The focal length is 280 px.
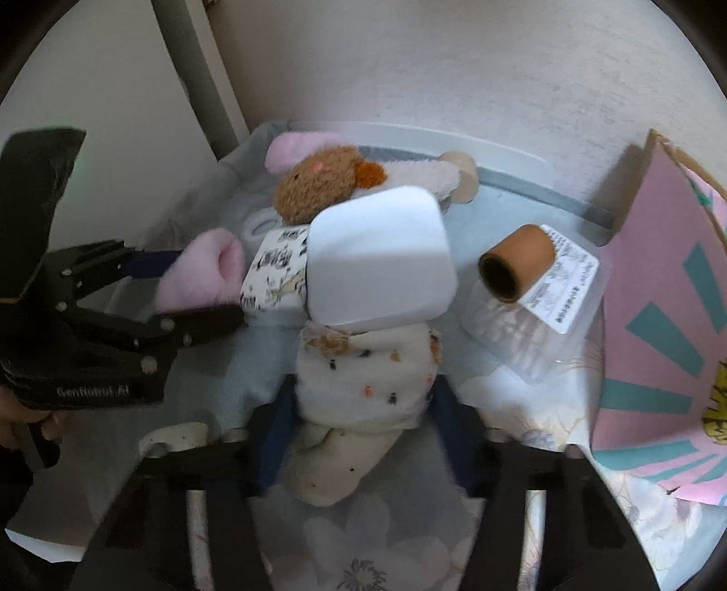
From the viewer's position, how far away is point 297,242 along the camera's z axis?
13.8 cm

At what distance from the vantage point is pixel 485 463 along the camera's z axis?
0.219 ft

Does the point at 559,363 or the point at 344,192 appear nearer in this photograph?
the point at 559,363

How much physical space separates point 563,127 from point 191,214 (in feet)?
0.930

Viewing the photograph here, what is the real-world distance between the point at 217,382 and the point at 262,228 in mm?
114

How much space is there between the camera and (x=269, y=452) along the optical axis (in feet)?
0.244

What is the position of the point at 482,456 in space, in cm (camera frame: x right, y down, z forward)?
(3.5, 4.5, 6.9)

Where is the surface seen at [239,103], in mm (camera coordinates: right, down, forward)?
(-128, -207, 210)

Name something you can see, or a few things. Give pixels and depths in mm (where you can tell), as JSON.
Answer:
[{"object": "labelled plastic bag", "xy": [536, 318]}, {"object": "brown tube", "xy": [518, 264], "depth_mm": 84}]

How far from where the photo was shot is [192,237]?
20.2cm

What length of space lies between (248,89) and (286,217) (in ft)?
0.570

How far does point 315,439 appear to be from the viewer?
0.094 m

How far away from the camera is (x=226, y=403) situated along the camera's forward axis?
0.125 meters

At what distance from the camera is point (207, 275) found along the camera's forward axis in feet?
0.426

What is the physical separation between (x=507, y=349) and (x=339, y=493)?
9.5cm

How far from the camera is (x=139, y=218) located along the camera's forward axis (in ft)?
0.632

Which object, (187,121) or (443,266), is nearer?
(443,266)

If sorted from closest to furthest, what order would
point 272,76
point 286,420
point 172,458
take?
point 172,458 → point 286,420 → point 272,76
